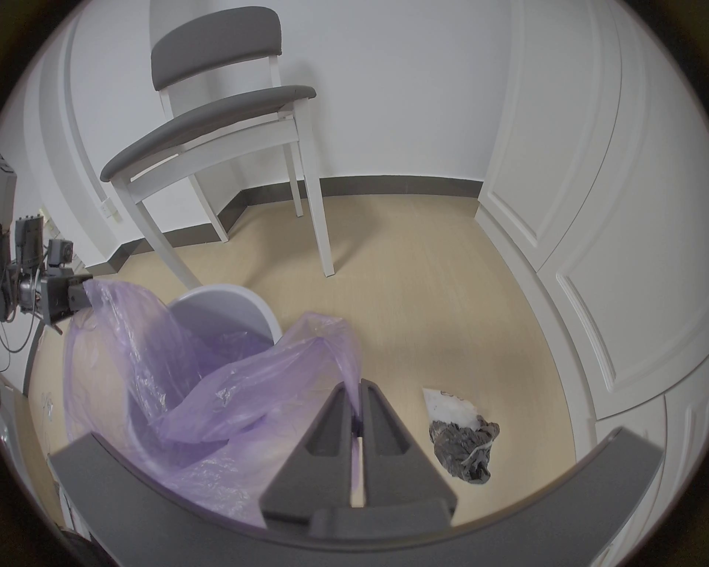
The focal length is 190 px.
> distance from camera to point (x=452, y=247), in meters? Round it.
0.59
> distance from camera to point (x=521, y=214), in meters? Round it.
0.42
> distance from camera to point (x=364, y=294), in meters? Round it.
0.49
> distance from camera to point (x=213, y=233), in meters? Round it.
0.65
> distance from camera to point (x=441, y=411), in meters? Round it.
0.27
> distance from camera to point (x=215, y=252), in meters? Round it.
0.64
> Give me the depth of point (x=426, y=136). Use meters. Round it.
0.63
